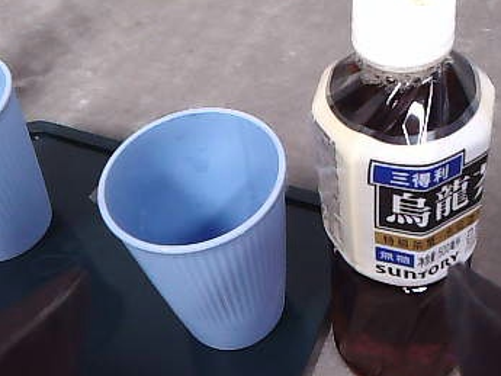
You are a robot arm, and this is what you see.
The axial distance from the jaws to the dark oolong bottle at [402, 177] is 3.3 in.
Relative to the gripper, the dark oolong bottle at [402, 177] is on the right.
